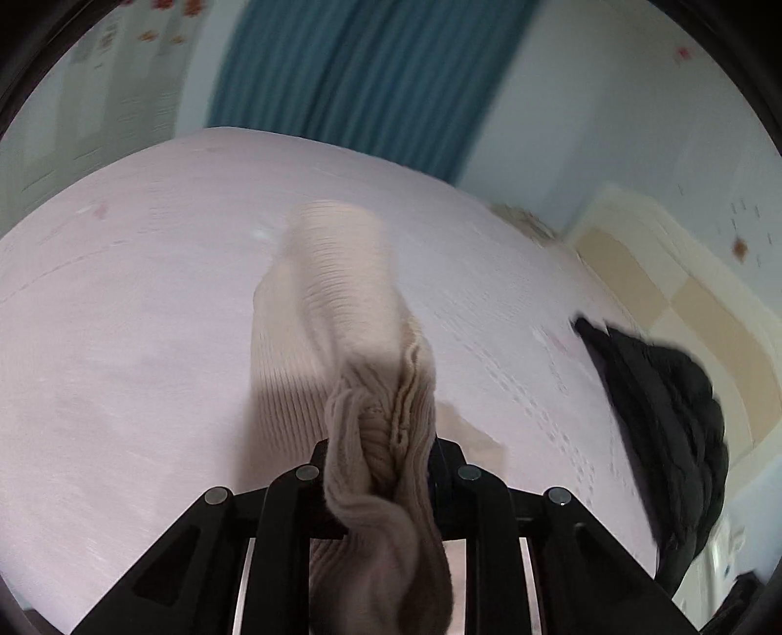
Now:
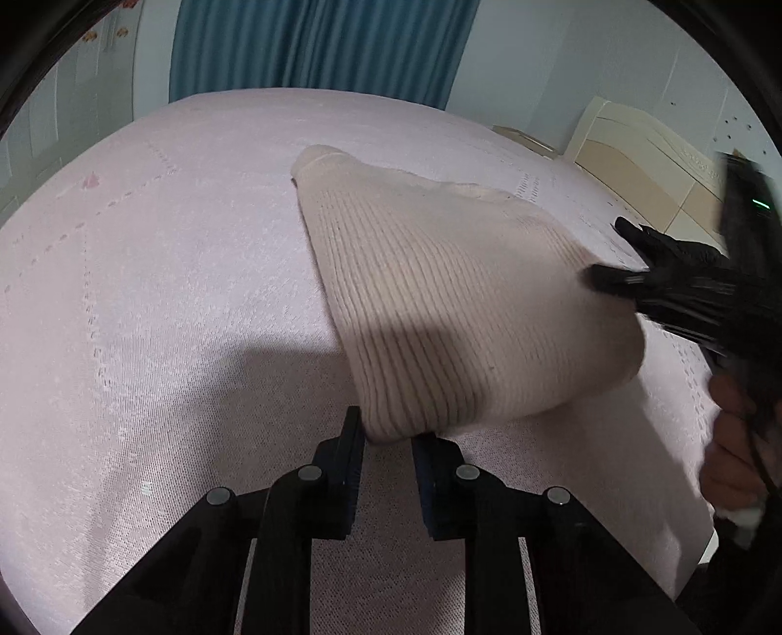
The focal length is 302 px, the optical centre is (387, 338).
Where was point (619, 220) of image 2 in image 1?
[580, 320]
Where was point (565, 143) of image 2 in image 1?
[567, 229]
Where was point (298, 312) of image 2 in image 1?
[182, 380]
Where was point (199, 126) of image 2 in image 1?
[202, 176]
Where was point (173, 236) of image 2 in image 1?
[136, 297]
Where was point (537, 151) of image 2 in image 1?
[530, 236]
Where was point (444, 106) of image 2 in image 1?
[457, 178]
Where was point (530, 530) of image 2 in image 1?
on the gripper
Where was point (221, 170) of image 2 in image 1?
[190, 239]
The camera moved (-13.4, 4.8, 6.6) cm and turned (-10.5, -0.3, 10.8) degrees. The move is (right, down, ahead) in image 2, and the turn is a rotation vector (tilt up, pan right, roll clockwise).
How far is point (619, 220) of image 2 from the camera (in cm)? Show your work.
In image 1: (580, 320)
Lens distortion: too large to triangulate
Depth by eye: about 57.8 cm
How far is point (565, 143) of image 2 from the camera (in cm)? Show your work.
In image 1: (567, 229)
Lens distortion: too large to triangulate
Depth by eye: about 147.5 cm
